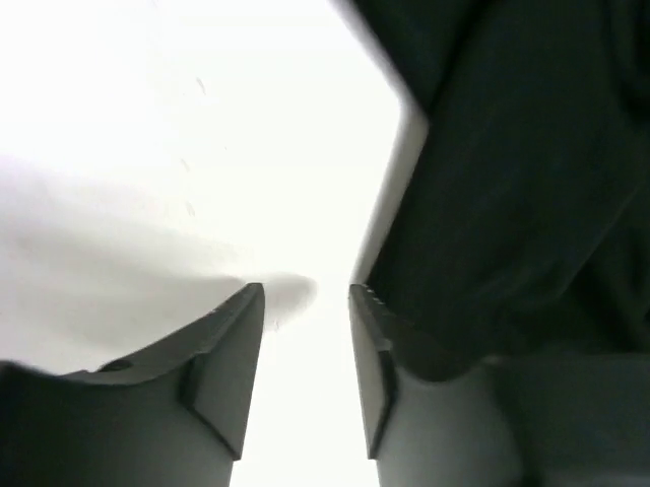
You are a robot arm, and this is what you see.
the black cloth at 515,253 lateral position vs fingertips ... Right by 10 cm.
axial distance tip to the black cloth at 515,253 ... 4 cm.
